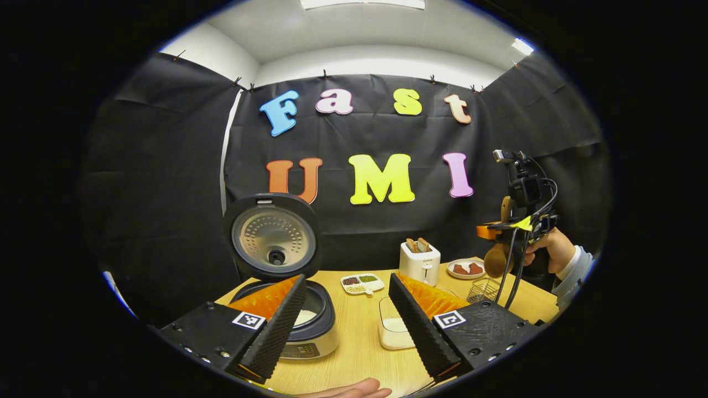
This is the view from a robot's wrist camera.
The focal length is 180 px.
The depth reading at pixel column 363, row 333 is 12.4 inches.
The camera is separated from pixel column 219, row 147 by 29.8 inches.
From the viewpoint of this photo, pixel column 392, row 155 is 34.6 inches away.
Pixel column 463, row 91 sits 33.4 inches from the camera.
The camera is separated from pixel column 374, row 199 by 34.4 inches.
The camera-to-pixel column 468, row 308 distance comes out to 2.4 inches.
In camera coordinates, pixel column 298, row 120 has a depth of 34.5 inches.
